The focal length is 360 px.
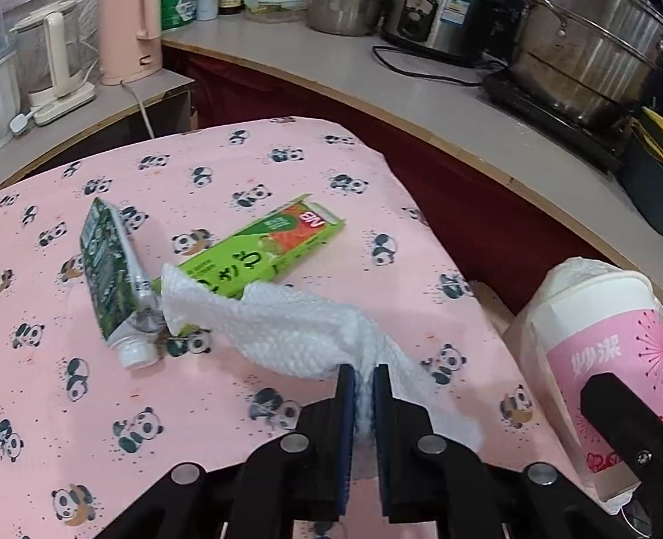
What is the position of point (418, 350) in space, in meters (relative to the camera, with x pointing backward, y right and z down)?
(-0.248, 0.063, 0.059)

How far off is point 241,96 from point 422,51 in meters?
0.385

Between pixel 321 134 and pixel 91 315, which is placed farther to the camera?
pixel 321 134

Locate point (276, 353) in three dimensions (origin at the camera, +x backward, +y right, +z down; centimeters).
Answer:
(-13.8, -2.2, 3.3)

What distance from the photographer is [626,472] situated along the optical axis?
0.080 m

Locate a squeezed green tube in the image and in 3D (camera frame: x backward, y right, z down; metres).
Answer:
(109,276), at (-0.206, -0.150, 0.004)

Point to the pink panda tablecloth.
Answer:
(16, 427)

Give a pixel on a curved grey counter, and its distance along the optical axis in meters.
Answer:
(422,97), 0.485 meters

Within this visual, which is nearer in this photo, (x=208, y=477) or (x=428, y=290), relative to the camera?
(x=208, y=477)

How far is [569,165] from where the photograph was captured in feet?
1.432

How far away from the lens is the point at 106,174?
0.339 m

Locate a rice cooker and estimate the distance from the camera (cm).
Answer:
(439, 4), 54.1 cm

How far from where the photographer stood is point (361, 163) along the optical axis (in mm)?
378

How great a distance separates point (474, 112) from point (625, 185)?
293 mm

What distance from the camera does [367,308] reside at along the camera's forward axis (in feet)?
0.878

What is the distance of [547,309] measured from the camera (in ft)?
0.408

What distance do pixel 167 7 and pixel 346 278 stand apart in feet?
2.740

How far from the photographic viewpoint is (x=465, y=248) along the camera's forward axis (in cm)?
60.1

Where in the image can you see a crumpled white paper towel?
[283,328]

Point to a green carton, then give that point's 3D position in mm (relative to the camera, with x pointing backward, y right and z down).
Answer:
[259, 247], at (-265, -54, -16)

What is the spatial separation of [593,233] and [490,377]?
24.8 cm

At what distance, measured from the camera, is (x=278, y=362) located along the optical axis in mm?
138
